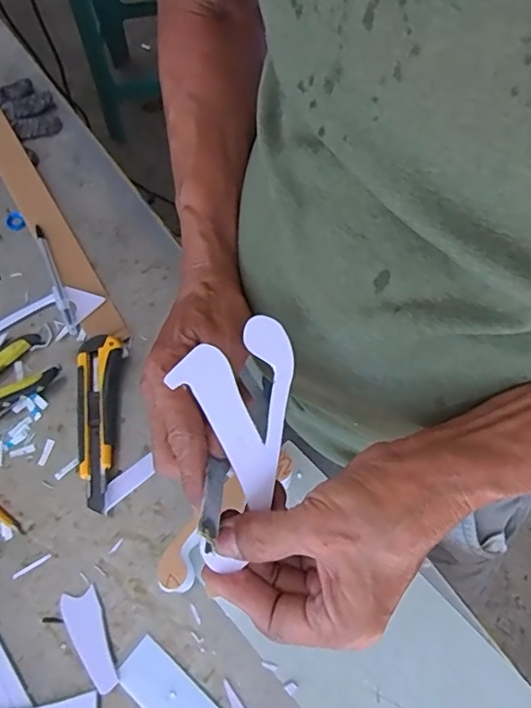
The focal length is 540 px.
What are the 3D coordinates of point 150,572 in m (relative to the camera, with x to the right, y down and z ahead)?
(-0.098, 0.187, 0.462)

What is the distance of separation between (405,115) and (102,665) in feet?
1.465

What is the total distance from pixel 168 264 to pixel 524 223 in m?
0.413

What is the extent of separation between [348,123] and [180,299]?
15.5 centimetres

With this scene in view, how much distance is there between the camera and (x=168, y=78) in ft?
1.264

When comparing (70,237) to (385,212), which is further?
(70,237)

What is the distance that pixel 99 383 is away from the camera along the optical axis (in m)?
0.518

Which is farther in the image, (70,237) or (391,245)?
(70,237)

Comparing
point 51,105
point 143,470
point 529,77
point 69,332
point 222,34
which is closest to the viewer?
point 529,77

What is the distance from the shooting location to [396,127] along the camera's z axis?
0.780 feet

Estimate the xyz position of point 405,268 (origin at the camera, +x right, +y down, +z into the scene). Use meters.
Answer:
(0.070, -0.043, 0.272)

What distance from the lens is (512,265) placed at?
0.240m

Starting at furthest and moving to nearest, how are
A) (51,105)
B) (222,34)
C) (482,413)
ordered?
(51,105) > (222,34) > (482,413)

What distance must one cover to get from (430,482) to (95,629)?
0.336 meters

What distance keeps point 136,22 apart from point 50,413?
67.09 inches

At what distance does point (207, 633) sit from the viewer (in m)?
0.440

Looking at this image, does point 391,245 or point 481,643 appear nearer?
point 391,245

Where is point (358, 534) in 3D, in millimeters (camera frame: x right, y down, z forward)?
(41, 80, 241)

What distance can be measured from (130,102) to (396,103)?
5.314 ft

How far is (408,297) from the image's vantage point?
0.274 metres

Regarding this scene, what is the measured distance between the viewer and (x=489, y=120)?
208 mm

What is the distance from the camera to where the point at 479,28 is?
7.09 inches

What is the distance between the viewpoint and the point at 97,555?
18.47 inches
